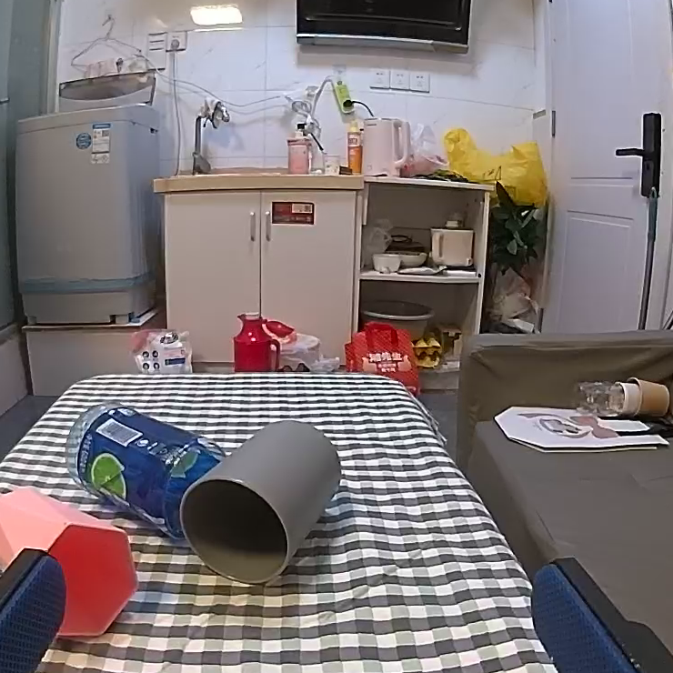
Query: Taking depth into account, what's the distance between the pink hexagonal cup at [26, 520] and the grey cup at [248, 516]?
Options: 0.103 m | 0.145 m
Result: 0.145 m
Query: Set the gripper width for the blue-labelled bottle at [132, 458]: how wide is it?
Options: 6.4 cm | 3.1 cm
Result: 6.4 cm
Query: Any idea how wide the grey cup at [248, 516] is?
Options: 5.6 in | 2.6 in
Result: 2.6 in
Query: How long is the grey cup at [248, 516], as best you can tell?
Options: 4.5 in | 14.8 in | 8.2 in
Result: 4.5 in
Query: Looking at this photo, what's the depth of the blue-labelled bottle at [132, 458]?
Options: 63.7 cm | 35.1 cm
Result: 35.1 cm
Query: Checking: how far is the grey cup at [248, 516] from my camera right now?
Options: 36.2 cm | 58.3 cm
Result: 36.2 cm
